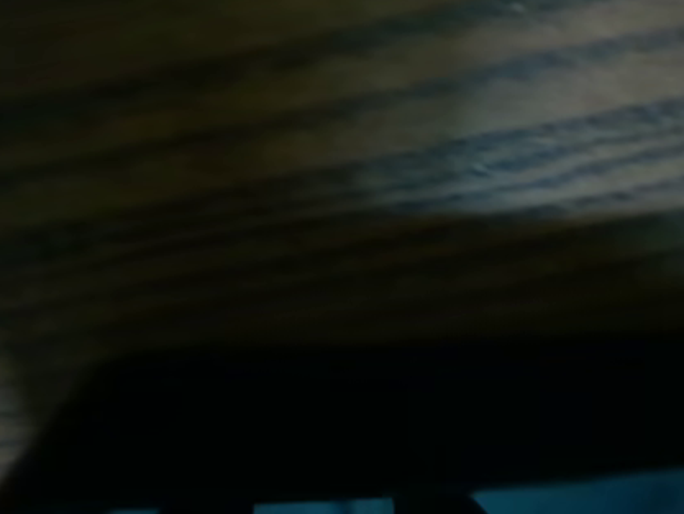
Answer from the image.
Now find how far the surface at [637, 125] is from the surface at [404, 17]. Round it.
5 centimeters.

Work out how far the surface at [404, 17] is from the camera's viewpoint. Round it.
9 centimeters.

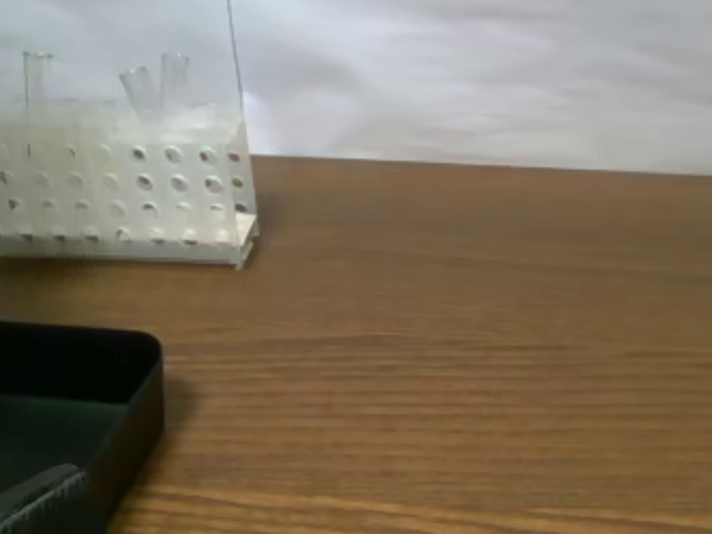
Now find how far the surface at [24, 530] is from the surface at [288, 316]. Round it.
34 centimeters.

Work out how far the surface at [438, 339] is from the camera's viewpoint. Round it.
41 centimeters.

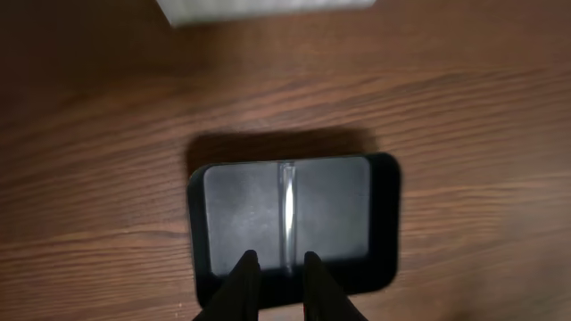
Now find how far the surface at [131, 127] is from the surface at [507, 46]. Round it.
39 centimeters.

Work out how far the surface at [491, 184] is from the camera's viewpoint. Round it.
33 centimeters.

